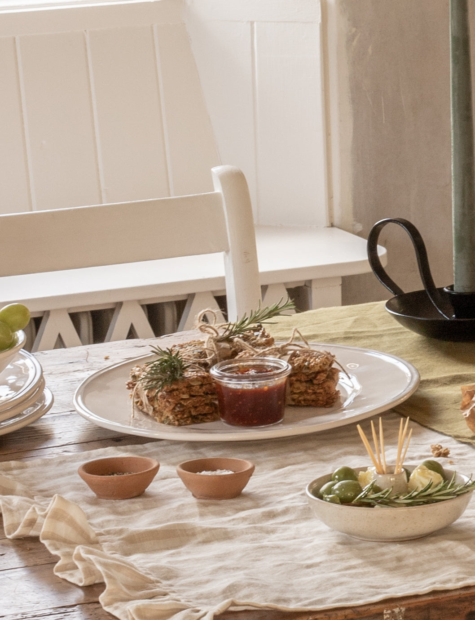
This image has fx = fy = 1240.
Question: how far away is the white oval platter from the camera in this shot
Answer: 1.29 metres.

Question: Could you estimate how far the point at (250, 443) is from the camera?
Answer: 1.23 metres.

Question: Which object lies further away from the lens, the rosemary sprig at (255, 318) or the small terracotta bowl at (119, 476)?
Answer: The rosemary sprig.

